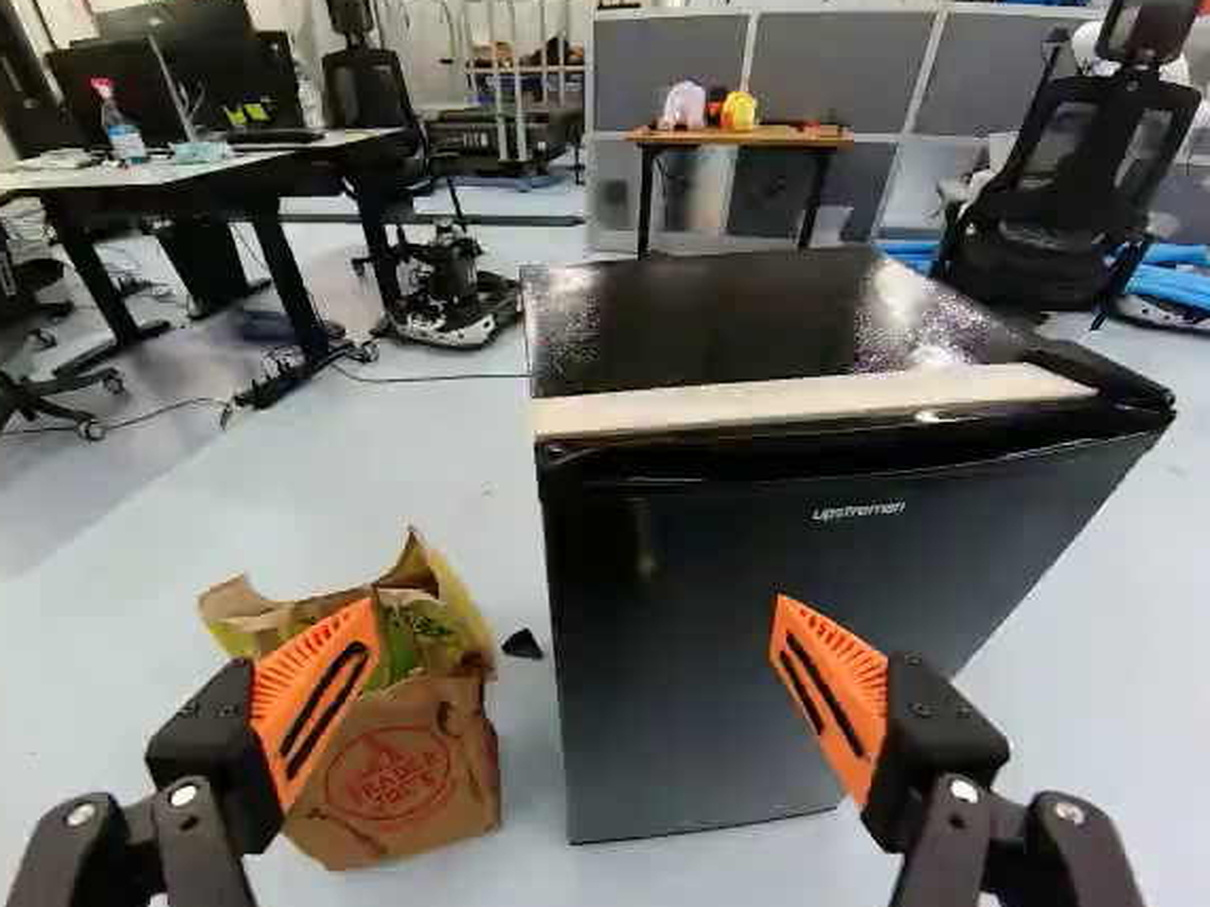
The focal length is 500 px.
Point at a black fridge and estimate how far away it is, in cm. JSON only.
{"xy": [687, 630], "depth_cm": 43.7}
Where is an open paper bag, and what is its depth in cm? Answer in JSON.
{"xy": [401, 774], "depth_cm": 73.1}
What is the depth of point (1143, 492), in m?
1.401
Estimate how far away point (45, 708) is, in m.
0.997
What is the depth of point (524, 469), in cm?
155.4
